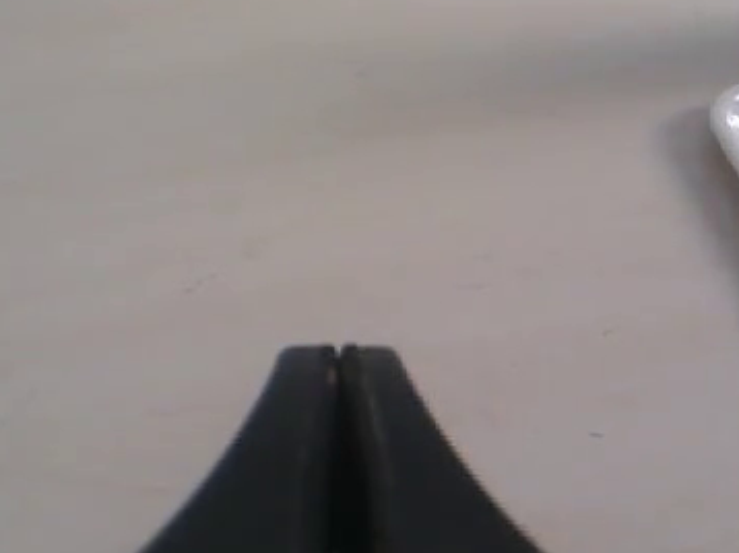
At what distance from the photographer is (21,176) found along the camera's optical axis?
0.426 meters

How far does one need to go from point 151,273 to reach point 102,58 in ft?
0.536

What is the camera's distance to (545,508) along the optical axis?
30.2 cm

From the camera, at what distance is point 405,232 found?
38.7 cm

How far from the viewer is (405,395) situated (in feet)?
0.338

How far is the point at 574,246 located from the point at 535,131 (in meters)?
0.073

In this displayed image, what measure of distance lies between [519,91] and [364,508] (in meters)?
0.381

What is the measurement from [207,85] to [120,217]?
9.6 cm

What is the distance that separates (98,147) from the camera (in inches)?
17.28

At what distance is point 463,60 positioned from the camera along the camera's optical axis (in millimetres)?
472

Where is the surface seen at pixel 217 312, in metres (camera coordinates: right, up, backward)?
(-0.054, -0.013, -0.362)

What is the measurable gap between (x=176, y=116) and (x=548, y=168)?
6.59 inches

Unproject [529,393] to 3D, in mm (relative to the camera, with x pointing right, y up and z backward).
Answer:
(50, -36, -331)

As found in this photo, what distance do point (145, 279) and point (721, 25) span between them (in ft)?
0.971

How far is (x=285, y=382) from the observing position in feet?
0.349

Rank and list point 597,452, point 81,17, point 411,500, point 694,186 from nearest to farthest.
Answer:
point 411,500
point 597,452
point 694,186
point 81,17

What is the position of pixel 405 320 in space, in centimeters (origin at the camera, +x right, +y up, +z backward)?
(1.2, -1.5, -35.4)

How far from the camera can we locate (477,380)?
335 millimetres

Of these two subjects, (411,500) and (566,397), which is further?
(566,397)

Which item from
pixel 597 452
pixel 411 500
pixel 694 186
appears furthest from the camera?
pixel 694 186

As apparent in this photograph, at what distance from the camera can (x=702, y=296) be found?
355 millimetres

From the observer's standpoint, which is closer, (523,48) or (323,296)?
(323,296)

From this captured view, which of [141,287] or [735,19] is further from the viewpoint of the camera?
[735,19]
